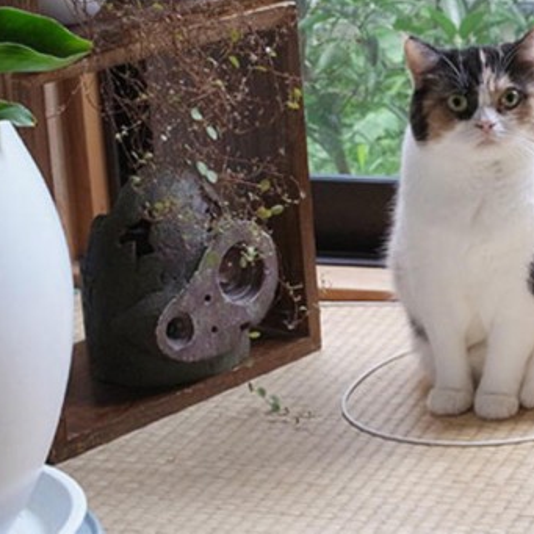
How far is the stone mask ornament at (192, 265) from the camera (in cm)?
241.6
